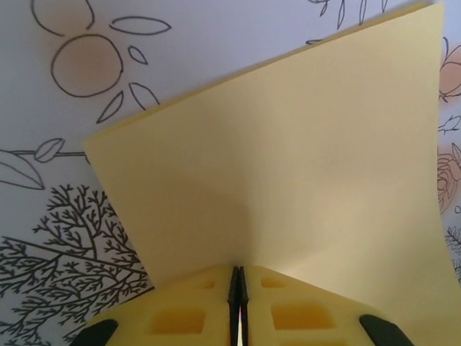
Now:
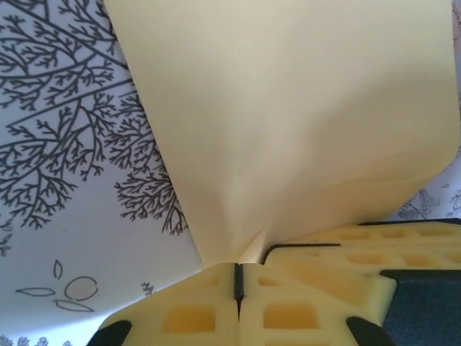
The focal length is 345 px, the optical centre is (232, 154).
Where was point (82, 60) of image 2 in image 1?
[120, 281]
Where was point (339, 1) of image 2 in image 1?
[340, 183]
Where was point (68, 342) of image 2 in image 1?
out of view
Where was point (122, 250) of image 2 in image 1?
out of view
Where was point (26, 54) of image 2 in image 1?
[77, 287]
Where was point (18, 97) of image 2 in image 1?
[71, 318]
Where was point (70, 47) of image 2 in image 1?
[111, 274]
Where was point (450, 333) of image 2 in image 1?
out of view
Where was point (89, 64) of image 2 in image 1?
[126, 283]
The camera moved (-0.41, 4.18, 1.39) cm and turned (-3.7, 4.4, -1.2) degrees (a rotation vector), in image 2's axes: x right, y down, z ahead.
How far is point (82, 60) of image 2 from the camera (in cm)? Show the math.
Same point in image 1: (120, 281)
Lens distortion: small
With the camera's turn undone = (120, 281) rotated by (3.7, -4.4, 1.2) degrees = (90, 257)
Disparity in y = 257 − 60 = 197 px
Pixels from centre = 257 − 154 = 103 px
Depth = (focal length × move down − pixels from centre × move ahead) ÷ disparity = (345 × 4.18 − 103 × 1.39) ÷ 197 = (1442.1 − 143.17) ÷ 197 = 1298.93 ÷ 197 = 6.6 cm
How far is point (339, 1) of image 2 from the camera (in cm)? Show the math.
Same point in image 1: (340, 183)
Lens distortion: small
With the camera's turn undone = (340, 183) rotated by (3.7, -4.4, 1.2) degrees = (311, 162)
Disparity in y = 162 − 1 = 161 px
Pixels from centre = 162 − 154 = 8 px
Depth = (focal length × move down − pixels from centre × move ahead) ÷ disparity = (345 × 4.18 − 8 × 1.39) ÷ 161 = (1442.1 − 11.12) ÷ 161 = 1430.98 ÷ 161 = 8.9 cm
